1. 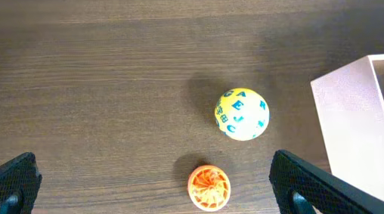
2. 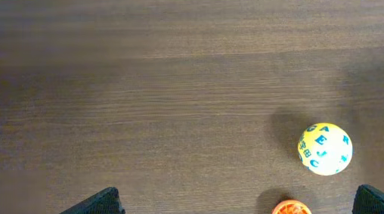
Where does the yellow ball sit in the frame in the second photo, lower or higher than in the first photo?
Lower
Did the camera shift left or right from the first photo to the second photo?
Left
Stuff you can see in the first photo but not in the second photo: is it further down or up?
Down
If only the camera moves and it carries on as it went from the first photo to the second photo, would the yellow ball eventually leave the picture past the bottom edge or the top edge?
The bottom edge
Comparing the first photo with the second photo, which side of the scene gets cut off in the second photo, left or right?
Right
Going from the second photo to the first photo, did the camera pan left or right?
Right
